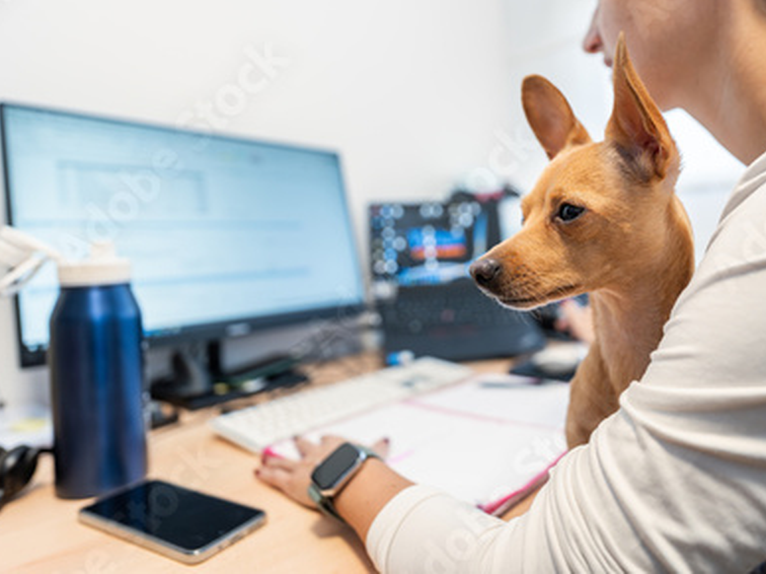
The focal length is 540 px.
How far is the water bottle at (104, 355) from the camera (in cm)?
61.7
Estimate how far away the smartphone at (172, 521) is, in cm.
54.2
